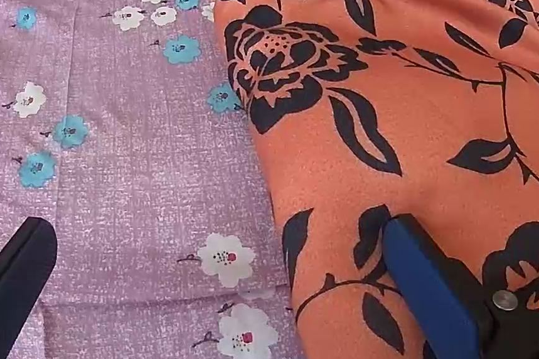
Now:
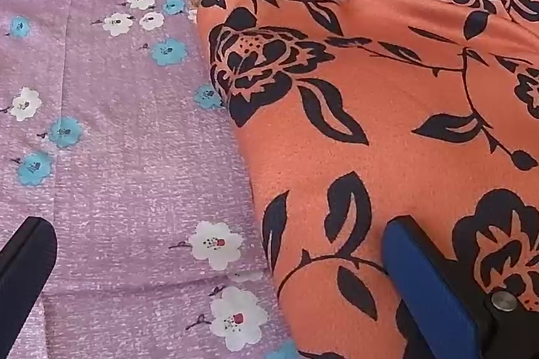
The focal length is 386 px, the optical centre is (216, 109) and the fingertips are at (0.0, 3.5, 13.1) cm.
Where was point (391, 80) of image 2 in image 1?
[427, 97]
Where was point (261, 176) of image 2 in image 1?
[282, 190]
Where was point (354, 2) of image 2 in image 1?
out of view
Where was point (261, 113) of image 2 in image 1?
[286, 122]
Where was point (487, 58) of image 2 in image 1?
[523, 73]
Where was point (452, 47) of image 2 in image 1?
[488, 60]
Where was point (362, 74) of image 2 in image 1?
[398, 89]
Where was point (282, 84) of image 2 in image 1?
[311, 91]
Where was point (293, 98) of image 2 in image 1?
[323, 109]
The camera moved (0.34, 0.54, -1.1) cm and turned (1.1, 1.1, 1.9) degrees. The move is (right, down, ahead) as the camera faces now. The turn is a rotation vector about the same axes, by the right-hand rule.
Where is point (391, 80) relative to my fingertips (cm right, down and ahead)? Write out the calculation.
In image 1: (427, 97)
Lens distortion: too large to triangulate
Depth by eye ≈ 14.0 cm
Right of the camera ≈ 6.9 cm
Down from the camera ≈ -1.1 cm
From the fingertips = (right, down, depth) - fingertips = (6.9, -1.1, 14.0) - (0.0, 3.5, 13.1) = (6.9, -4.6, 0.9) cm
Between the fingers? no
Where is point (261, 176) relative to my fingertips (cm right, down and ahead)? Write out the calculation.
In image 1: (282, 190)
Lens distortion: too large to triangulate
Depth by eye ≈ 13.9 cm
Right of the camera = (x - centre x) × depth / focal length = (261 - 216) × 13.9 / 386 = 1.6 cm
Down from the camera = (y - centre y) × depth / focal length = (176 - 109) × 13.9 / 386 = 2.4 cm
From the fingertips = (right, down, depth) - fingertips = (1.6, 2.4, 13.9) - (0.0, 3.5, 13.1) = (1.6, -1.1, 0.8) cm
Between the fingers? maybe
